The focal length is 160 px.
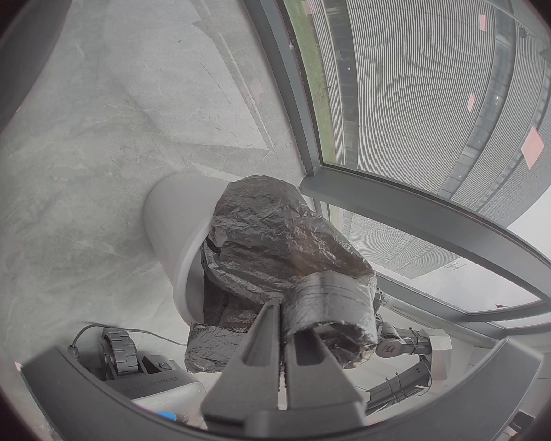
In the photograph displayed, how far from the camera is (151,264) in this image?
319 millimetres

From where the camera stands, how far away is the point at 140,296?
0.31 metres

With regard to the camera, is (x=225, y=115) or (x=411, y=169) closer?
(x=225, y=115)

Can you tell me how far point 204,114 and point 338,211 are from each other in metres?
0.97

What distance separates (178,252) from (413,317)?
7.943 feet

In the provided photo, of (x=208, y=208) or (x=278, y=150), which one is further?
(x=278, y=150)

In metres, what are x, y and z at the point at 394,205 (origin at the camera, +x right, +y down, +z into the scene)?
(0.454, -0.053, 0.532)

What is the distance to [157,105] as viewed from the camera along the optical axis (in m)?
0.21

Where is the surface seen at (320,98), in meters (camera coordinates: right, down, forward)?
(0.146, -0.403, 0.448)

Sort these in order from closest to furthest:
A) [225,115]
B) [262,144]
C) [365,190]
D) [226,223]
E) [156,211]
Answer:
[226,223] < [156,211] < [225,115] < [262,144] < [365,190]

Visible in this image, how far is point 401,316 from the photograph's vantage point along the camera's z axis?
150.1cm

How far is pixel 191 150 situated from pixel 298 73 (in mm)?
393

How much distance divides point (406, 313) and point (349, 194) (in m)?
1.95

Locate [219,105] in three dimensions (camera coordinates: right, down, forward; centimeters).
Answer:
(-12.7, -25.8, 30.9)

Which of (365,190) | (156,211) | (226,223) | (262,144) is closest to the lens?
(226,223)

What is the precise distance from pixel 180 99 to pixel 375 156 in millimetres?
625

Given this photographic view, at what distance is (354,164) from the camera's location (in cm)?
62.4

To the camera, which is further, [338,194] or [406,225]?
[338,194]

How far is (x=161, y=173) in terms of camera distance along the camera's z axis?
0.28 m

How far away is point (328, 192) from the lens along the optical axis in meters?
0.66

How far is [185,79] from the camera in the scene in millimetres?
226

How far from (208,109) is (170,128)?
9.3 centimetres

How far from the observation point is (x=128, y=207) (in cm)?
24.5
